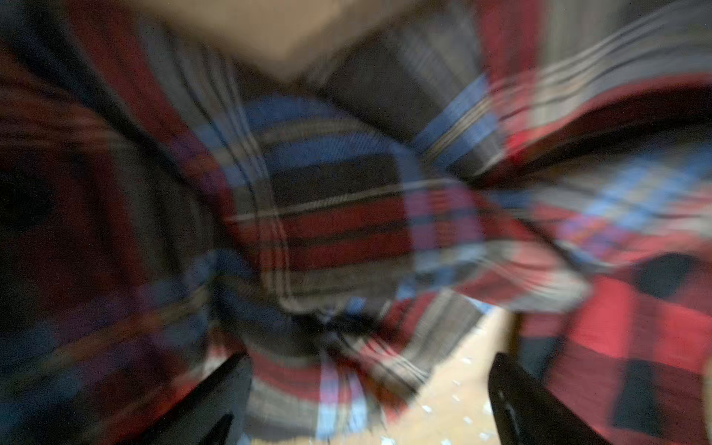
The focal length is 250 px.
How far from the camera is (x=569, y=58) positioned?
0.088 m

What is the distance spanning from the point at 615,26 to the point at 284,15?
116 mm

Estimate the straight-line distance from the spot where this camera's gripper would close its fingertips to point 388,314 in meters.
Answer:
0.041

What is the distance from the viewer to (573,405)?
0.465ft

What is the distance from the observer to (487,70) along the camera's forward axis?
9.1cm

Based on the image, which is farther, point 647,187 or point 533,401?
point 647,187

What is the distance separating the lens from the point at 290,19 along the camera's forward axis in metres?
0.092

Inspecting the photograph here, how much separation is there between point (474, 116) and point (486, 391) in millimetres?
158

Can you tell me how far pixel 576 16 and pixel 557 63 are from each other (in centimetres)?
1.3

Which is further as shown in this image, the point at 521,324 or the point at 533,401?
the point at 521,324

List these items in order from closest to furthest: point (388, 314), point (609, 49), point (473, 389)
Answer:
point (609, 49) → point (388, 314) → point (473, 389)

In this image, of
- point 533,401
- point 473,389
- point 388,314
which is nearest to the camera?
point 533,401

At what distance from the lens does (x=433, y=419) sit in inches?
6.34

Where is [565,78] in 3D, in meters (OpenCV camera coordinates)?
(0.076, -0.049, 0.091)

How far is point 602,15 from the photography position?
0.084 m

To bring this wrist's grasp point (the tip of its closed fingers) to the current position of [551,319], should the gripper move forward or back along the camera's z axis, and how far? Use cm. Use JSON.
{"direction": "forward", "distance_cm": 4.2}

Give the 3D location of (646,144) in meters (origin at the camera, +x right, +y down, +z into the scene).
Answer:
(0.109, -0.027, 0.094)

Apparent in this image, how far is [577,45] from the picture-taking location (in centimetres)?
8.7

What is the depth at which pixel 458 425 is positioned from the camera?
165mm

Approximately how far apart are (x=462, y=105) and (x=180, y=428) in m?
0.128

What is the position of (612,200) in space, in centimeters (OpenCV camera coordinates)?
(10.1, -0.8, 9.9)

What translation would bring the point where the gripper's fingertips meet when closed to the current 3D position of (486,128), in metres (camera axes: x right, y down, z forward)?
(0.053, -0.086, 0.006)

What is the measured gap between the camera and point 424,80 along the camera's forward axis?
0.092 meters

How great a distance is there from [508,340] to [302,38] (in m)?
0.180

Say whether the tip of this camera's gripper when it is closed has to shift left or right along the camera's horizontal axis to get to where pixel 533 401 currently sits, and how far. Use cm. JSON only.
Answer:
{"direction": "right", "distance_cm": 4.9}

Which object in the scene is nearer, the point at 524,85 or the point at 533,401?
the point at 533,401

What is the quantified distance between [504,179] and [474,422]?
6.04 inches
